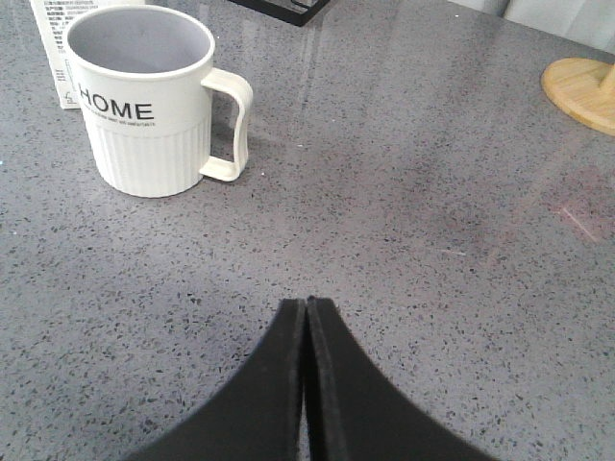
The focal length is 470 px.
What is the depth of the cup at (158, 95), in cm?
27.0
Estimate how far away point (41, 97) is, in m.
0.361
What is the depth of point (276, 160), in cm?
35.9
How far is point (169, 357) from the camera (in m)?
0.246
